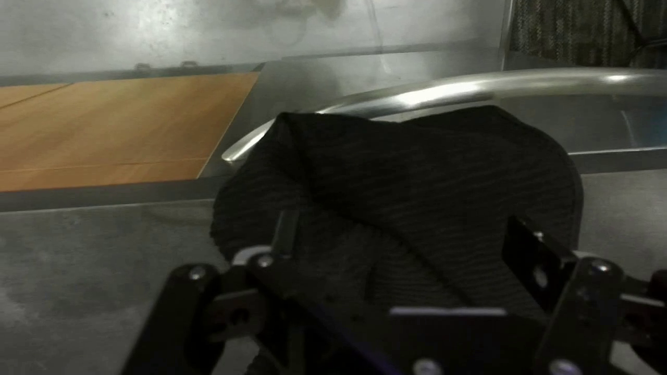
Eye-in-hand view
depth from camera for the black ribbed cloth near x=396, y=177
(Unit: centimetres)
The black ribbed cloth near x=396, y=177 sits about 26.8 centimetres away.
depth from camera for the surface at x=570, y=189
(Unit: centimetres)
The surface at x=570, y=189 sits about 28.2 centimetres away.
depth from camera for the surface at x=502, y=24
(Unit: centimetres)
The surface at x=502, y=24 sits about 109.5 centimetres away.
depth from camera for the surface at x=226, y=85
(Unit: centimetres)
The surface at x=226, y=85 sits about 79.9 centimetres away.
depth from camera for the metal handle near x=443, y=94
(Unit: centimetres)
The metal handle near x=443, y=94 sits about 32.3 centimetres away.
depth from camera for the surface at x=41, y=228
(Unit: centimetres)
The surface at x=41, y=228 sits about 26.7 centimetres away.
